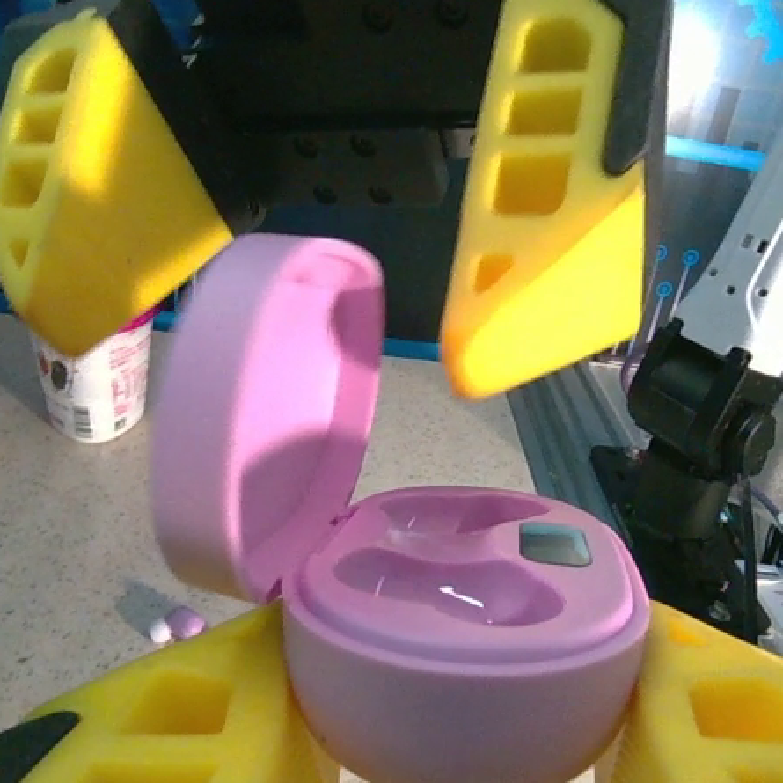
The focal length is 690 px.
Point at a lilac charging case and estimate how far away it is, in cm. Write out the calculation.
Pixel: (465, 625)
Edge pixels: (184, 316), (582, 769)
Size in pixels = √((582 − 184)² + (769 − 316)²) = 603 px
Physical size ≈ 5.8 cm
Distance = focal length × physical size ÷ size in pixels = 690 × 5.8 ÷ 603 = 6.6 cm
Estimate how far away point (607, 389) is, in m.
0.700
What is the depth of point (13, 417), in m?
0.496
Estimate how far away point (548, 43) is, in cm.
10.6
